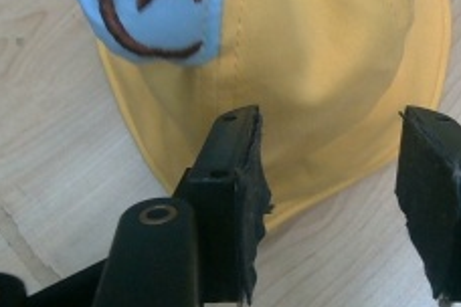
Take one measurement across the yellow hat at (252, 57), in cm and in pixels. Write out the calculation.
Real size ≈ 17.8 cm
Edges: (102, 57), (445, 57)
Apparent size = 445 − 102 = 343 px
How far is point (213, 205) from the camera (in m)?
0.08
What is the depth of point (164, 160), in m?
0.21
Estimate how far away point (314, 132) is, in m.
0.16
